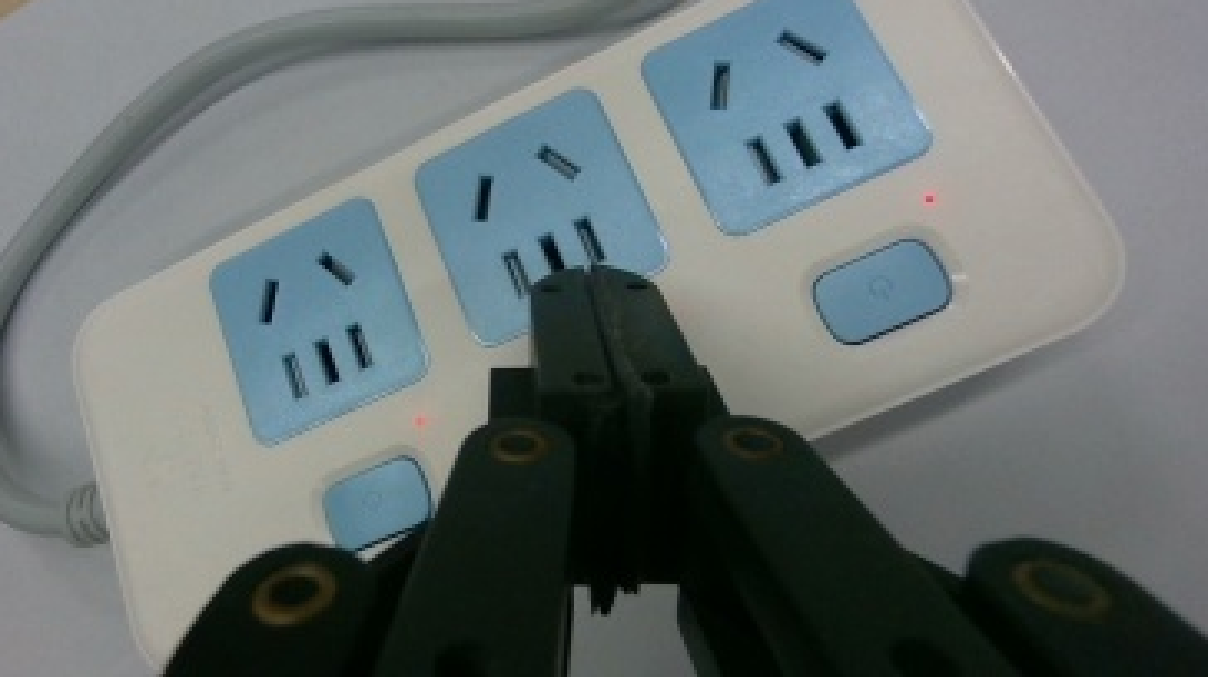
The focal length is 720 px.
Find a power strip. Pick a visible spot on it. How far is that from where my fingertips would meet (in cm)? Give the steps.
Where the fingertips would meet: at (592, 327), depth ≈ 11.4 cm
Power strip: at (791, 154), depth ≈ 11.0 cm
Forward = object depth − fingertip depth = 11.0 − 11.4 = -0.4 cm
Right of the fingertips ≈ 3.0 cm
Down from the fingertips ≈ -2.7 cm
Straight-line distance = √(forward² + right² + down²) = √((-0.4)² + 3.0² + (-2.7)²) = 4.1 cm
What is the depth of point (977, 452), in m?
0.123
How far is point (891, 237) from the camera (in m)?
0.105
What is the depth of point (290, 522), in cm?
11.8
